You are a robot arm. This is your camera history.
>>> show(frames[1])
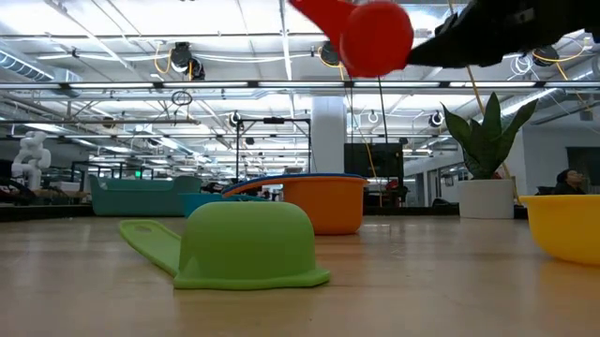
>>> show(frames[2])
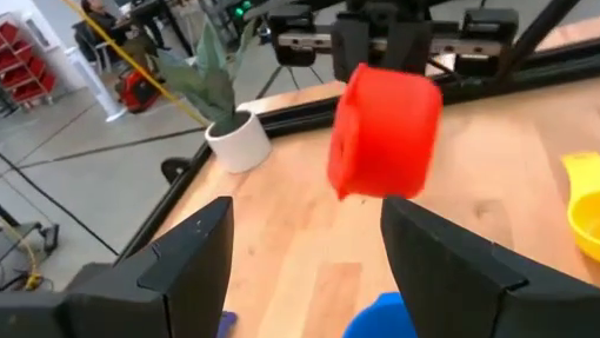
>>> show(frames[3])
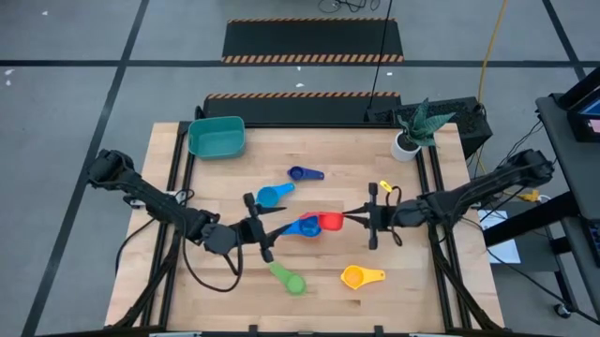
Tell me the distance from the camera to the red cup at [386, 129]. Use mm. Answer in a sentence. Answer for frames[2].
The distance between the lens and the red cup at [386, 129] is 193 mm.
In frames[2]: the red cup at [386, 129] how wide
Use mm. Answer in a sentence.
Width-wise, the red cup at [386, 129] comes in at 54 mm.
